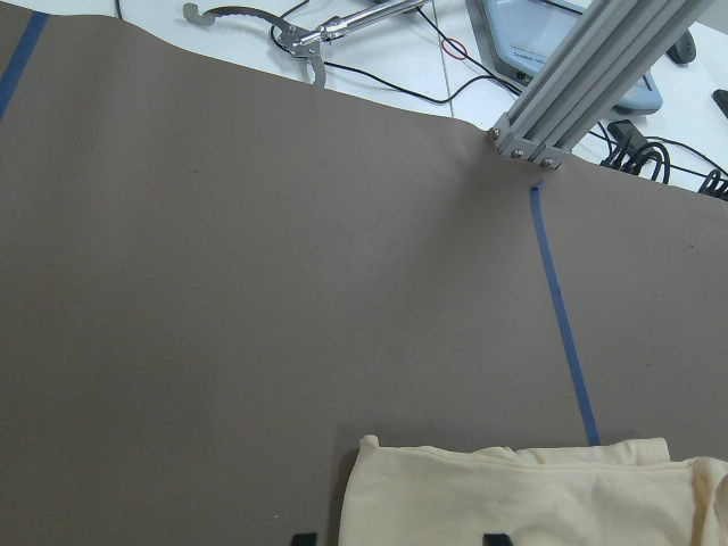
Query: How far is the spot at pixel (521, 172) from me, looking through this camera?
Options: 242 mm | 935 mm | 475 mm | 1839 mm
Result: 475 mm
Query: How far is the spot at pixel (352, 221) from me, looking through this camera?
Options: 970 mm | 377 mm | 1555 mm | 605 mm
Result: 377 mm
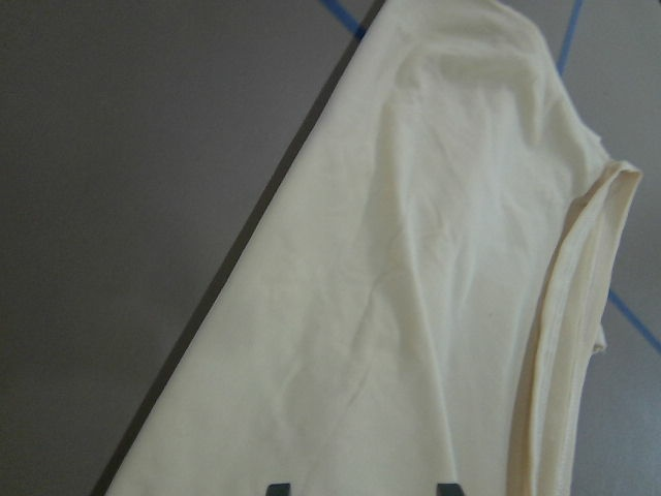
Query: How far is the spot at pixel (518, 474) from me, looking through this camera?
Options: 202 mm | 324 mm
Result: 324 mm
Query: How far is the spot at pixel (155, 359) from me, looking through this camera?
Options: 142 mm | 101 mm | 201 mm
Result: 201 mm
